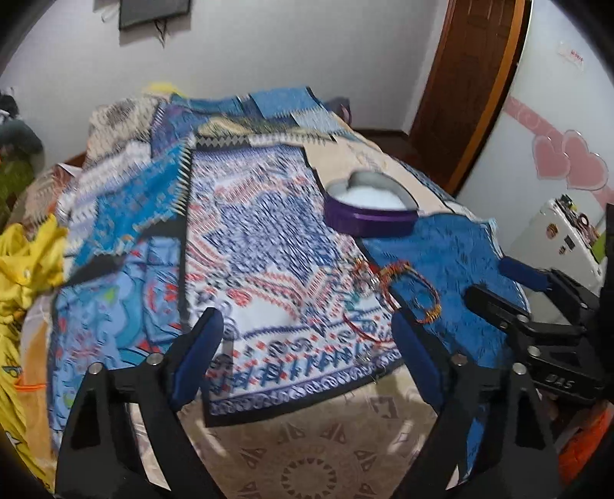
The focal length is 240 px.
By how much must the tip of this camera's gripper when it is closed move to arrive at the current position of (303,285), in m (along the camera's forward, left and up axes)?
(0.046, 0.003, 0.006)

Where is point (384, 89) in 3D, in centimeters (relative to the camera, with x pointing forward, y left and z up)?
(152.2, -62.0, 127.9)

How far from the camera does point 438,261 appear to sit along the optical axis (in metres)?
0.215

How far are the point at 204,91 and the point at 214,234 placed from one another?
1.325m

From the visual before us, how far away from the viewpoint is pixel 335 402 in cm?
11.6

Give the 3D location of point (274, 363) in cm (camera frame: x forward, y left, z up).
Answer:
(12.4, 1.9, -6.7)

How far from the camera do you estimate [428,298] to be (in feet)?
0.617

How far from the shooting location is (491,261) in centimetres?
21.7

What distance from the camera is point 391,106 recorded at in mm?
1696

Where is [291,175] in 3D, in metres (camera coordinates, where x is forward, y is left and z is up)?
(0.293, 0.021, 0.092)

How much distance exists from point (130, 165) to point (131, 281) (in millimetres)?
366

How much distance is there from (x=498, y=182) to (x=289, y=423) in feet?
4.189

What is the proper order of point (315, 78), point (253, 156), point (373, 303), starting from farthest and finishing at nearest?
point (315, 78) > point (253, 156) > point (373, 303)

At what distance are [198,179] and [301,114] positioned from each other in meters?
0.502

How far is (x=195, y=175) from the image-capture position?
269 millimetres

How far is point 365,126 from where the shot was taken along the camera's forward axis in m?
1.779

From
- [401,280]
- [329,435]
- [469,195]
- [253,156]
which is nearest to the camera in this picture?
[329,435]

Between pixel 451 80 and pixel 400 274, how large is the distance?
2018mm

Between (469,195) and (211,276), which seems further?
(469,195)

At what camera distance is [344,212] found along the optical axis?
0.222 m

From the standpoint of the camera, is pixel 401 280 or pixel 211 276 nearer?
pixel 211 276

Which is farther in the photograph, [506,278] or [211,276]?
[506,278]

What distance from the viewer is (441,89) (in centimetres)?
139.2

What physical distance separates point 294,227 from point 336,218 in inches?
1.66

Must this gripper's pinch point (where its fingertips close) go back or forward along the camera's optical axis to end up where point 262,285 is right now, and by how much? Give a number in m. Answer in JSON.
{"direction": "forward", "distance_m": 0.036}

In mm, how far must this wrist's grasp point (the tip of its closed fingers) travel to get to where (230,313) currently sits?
48

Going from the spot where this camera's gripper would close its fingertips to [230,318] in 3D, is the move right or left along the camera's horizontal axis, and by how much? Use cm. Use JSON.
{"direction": "left", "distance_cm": 4.7}
